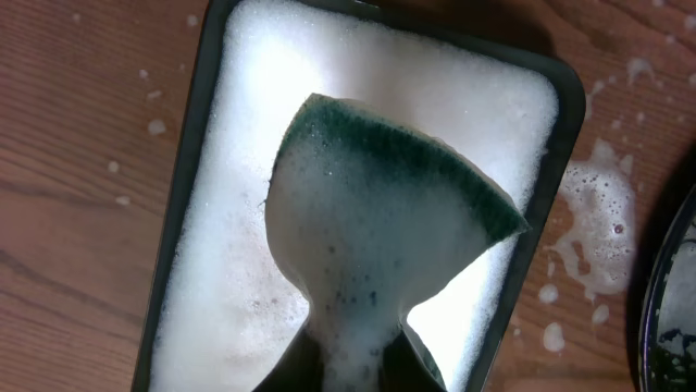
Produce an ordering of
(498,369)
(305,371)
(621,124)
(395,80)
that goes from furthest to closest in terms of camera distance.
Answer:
(498,369) → (621,124) → (395,80) → (305,371)

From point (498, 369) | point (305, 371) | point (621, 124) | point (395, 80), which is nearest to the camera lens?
point (305, 371)

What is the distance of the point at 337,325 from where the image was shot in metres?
0.070

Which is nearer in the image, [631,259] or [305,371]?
[305,371]

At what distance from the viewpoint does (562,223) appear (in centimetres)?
21.8

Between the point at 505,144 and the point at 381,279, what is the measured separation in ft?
0.489

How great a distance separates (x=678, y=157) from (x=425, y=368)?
0.794ft

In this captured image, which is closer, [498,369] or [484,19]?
[484,19]

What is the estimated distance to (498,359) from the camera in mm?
233

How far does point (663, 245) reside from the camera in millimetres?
213

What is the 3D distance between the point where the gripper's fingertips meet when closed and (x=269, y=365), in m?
0.144

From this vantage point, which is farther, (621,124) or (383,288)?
(621,124)

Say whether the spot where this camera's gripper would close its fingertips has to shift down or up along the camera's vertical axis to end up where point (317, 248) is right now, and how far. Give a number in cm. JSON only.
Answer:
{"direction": "up", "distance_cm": 2.3}

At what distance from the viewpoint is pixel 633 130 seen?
0.208 meters

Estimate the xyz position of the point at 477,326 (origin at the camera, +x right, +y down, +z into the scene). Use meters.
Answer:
(0.074, 0.075, 0.206)

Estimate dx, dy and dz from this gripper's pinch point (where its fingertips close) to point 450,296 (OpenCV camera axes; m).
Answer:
(0.059, 0.024, 0.108)

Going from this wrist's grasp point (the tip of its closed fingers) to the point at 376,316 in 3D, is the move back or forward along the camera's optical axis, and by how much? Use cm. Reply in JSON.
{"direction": "back", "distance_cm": 2.4}

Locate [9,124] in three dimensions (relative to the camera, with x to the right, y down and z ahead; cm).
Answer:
(-21.2, -4.5, 21.7)

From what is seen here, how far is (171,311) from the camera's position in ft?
0.694

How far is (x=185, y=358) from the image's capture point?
0.215 m

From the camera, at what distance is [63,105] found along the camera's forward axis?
8.44 inches

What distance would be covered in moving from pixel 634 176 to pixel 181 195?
0.272m

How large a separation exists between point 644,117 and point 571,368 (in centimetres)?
16.6

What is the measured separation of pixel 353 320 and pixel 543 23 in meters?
0.211

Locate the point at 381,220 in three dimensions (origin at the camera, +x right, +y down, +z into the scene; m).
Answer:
(0.006, 0.005, 0.075)

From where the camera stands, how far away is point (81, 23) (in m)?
0.207

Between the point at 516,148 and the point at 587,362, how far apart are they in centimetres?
15.6
